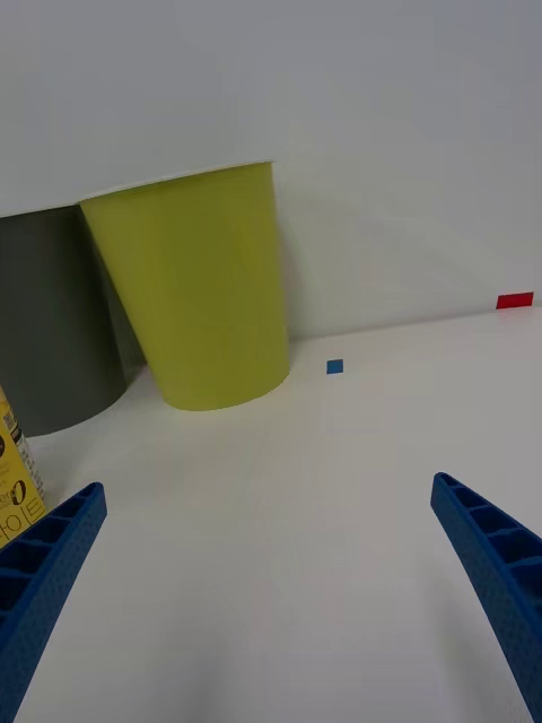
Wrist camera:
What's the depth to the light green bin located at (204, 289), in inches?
16.3 inches

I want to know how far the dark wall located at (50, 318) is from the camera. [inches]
17.8 inches

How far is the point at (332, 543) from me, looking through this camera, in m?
0.273 meters

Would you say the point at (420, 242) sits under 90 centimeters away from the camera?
yes

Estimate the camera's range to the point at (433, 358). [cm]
48.3 centimeters

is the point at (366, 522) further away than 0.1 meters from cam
yes

